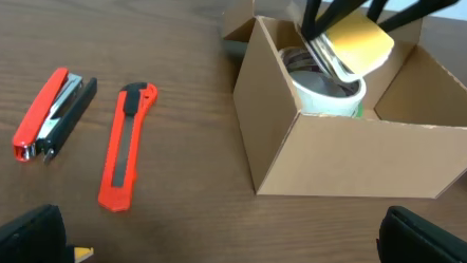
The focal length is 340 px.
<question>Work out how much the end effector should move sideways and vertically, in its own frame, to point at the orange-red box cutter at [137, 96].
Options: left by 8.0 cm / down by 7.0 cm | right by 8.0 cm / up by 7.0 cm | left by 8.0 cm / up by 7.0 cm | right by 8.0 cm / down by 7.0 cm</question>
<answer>left by 8.0 cm / down by 7.0 cm</answer>
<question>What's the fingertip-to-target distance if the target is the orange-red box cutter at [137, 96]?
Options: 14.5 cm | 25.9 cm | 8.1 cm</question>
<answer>25.9 cm</answer>
